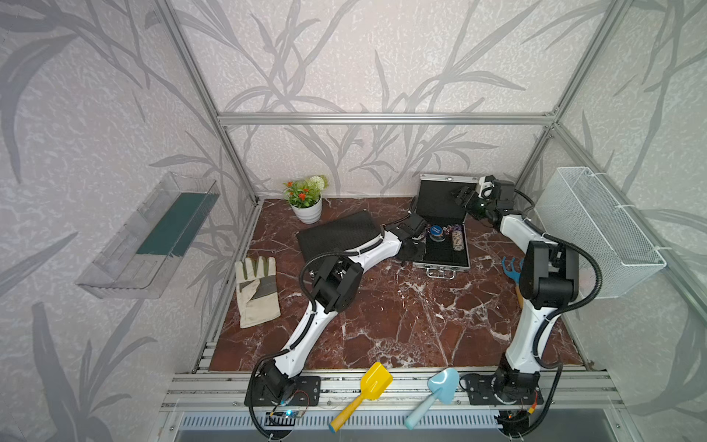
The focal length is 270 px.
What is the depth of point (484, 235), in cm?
110.7
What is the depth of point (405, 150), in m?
1.091
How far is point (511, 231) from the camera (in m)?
0.707
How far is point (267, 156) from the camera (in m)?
1.101
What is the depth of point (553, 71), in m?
0.859
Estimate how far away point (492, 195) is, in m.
0.834
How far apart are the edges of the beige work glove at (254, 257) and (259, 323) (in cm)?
24.6
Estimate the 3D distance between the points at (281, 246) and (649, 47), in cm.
123.0
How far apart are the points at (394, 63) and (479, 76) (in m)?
0.280
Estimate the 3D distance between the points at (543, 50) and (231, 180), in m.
1.176
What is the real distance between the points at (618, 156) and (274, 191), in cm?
123.0
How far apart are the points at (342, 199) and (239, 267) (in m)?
0.502
